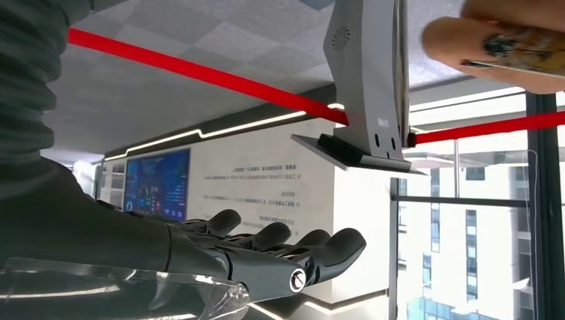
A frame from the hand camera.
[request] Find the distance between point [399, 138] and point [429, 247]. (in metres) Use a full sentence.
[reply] Point [399, 138] and point [429, 247] sit about 2.98 m from each other.
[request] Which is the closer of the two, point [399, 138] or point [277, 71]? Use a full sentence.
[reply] Between point [399, 138] and point [277, 71], the one closer to the camera is point [399, 138].
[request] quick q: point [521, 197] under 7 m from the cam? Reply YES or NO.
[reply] YES
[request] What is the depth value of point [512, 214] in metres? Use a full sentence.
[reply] Point [512, 214] has a depth from the camera of 3.17 m.
